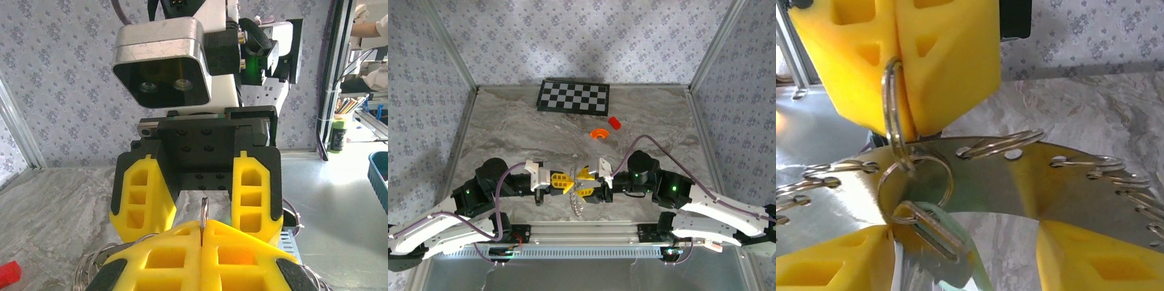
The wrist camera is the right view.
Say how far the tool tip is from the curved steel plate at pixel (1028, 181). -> ~2.7 cm
